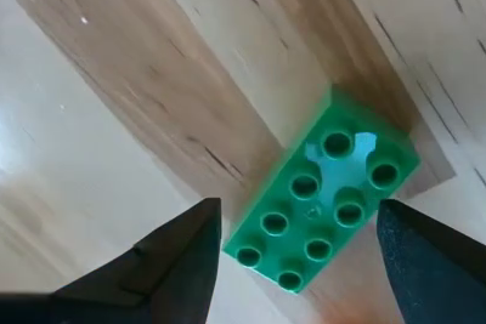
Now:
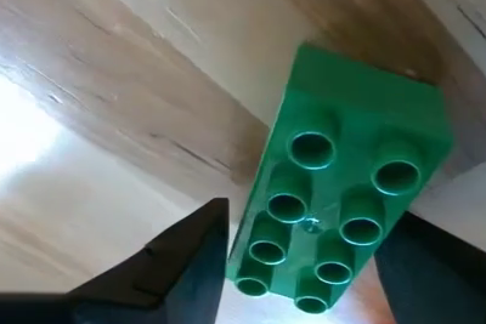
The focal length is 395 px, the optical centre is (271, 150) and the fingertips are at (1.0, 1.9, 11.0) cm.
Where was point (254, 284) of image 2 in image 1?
[252, 254]
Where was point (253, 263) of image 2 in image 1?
[256, 235]
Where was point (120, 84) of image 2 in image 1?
[181, 96]
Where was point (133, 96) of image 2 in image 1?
[187, 106]
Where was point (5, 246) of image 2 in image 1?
[4, 231]
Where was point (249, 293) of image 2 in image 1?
[244, 262]
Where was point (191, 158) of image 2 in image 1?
[215, 163]
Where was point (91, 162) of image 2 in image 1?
[130, 155]
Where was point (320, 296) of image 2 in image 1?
[299, 273]
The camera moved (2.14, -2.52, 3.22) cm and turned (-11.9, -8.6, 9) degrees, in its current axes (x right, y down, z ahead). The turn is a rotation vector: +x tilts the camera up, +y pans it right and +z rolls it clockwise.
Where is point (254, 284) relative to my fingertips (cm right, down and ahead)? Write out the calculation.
In image 1: (252, 254)
Lens distortion: small
Corrected for the turn = (252, 254) rotated by (11.9, 8.6, -9) degrees = (321, 167)
Parallax in y = 167 - 284 = -117 px
Pixels from centre = 167 - 150 = 17 px
Depth = (focal length * move down - pixels from centre * move ahead) / parallax = (395 * (-2.52) - 17 * 3.22) / (-117) = (-995.4 - 54.74) / (-117) = -1050.14 / (-117) = 9.0 cm
Right of the camera = (x - centre x) * depth / focal length = (254 - 271) * 9.0 / 395 = -0.4 cm
Down from the camera = (y - centre y) * depth / focal length = (284 - 150) * 9.0 / 395 = 3.1 cm
Offset = (right, down, depth) - fingertips = (-0.4, 3.1, 9.0) - (1.0, 1.9, 11.0) = (-1.4, 1.2, -2.0) cm
Between the fingers? yes
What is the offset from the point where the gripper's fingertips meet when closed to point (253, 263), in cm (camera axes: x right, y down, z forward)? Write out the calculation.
In image 1: (256, 235)
Lens distortion: small
Corrected for the turn = (256, 235) rotated by (11.9, 8.6, -9) degrees = (322, 149)
Parallax in y = 149 - 263 = -114 px
Pixels from centre = 149 - 150 = -1 px
Depth = (focal length * move down - pixels from centre * move ahead) / parallax = (395 * (-2.52) - (-1) * 3.22) / (-114) = (-995.4 - (-3.22)) / (-114) = -992.18 / (-114) = 8.7 cm
Right of the camera = (x - centre x) * depth / focal length = (253 - 271) * 8.7 / 395 = -0.4 cm
Down from the camera = (y - centre y) * depth / focal length = (263 - 150) * 8.7 / 395 = 2.5 cm
Offset = (right, down, depth) - fingertips = (-0.4, 2.5, 8.7) - (1.0, 1.9, 11.0) = (-1.4, 0.6, -2.3) cm
Between the fingers? yes
